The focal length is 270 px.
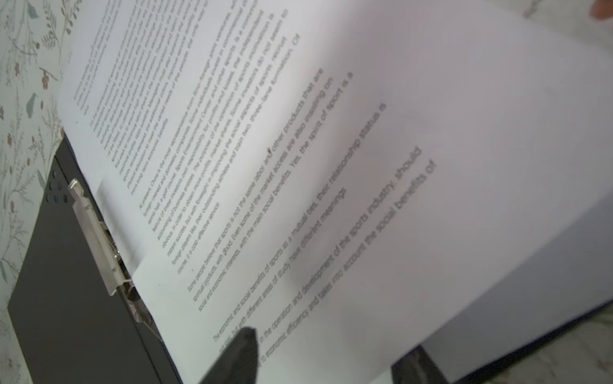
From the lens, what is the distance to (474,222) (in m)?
0.085

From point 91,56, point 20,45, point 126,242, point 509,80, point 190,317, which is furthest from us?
point 20,45

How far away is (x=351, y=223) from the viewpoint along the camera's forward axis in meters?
0.108

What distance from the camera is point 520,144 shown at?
0.077 meters

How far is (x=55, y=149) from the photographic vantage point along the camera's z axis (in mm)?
276

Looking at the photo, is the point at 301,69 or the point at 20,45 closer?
the point at 301,69

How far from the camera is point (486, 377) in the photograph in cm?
8.7

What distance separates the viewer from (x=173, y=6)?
161mm

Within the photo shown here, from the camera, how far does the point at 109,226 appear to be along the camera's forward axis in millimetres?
207

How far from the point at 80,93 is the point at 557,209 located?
0.999 ft

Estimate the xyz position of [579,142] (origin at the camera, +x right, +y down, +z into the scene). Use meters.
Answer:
(0.077, -0.013, 0.070)

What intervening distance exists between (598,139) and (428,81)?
49 mm

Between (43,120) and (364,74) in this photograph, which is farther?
(43,120)

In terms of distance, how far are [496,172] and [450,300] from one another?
0.142 ft

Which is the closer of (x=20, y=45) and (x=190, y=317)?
(x=190, y=317)

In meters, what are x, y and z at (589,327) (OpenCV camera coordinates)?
(0.082, 0.037, 0.072)

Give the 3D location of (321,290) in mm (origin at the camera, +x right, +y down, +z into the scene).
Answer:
(7, 40, 118)

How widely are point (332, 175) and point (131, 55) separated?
0.167 m

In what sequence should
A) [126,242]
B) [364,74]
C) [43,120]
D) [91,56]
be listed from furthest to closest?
1. [43,120]
2. [91,56]
3. [126,242]
4. [364,74]

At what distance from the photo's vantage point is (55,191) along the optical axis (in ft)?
0.893

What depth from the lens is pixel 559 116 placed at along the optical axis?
72 millimetres

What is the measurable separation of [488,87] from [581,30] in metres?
0.025

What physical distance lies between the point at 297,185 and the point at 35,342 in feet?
1.270
